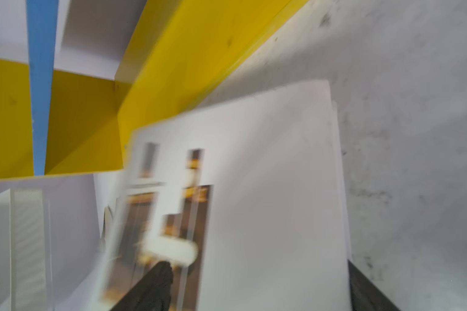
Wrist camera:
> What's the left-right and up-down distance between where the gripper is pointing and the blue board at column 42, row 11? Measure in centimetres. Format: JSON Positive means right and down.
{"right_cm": -11.4, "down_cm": -10.1}
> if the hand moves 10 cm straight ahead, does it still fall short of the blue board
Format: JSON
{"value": false}
